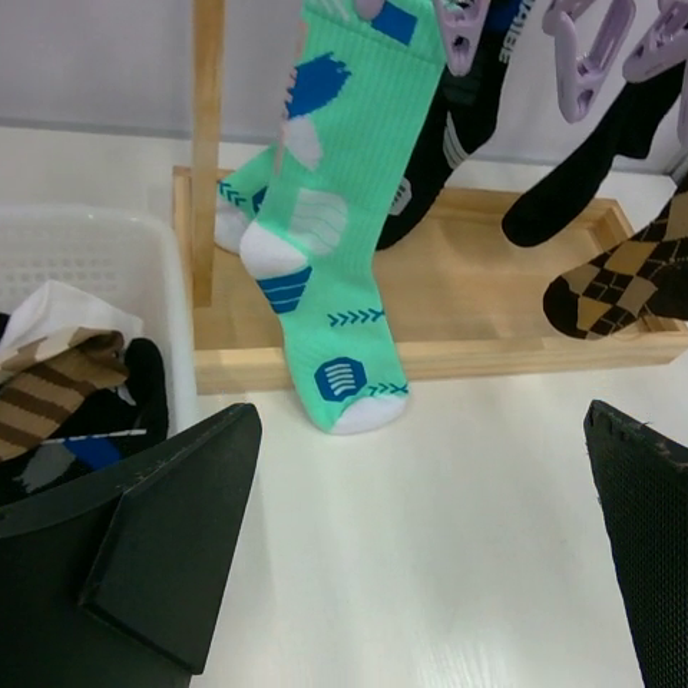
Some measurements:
- Is the gripper located left or right of the diamond-patterned sock at (671, 271) in the camera view?
1. right 2. left
- 2
- To reach where the lilac plastic peg at (460, 25) sits, must the diamond-patterned sock at (671, 271) move closer to the camera or farther from the camera?
1. farther 2. closer
- 2
- Is the lilac plastic peg at (460, 25) over to the right of my hand?
1. No 2. Yes
- 2
- Horizontal direction for moving the diamond-patterned sock at (671, 271) to the soft mint-green sock at (366, 75)? (left/right)
1. right 2. left
- 2
- To put the diamond-patterned sock at (671, 271) at the soft mint-green sock at (366, 75), which way in the frame must it move? Choose up or down.
1. down 2. up
- 2
- Ignoring left and right, is the diamond-patterned sock at (671, 271) up or down from the lilac plastic peg at (460, 25) in the picture?
1. down 2. up
- 1
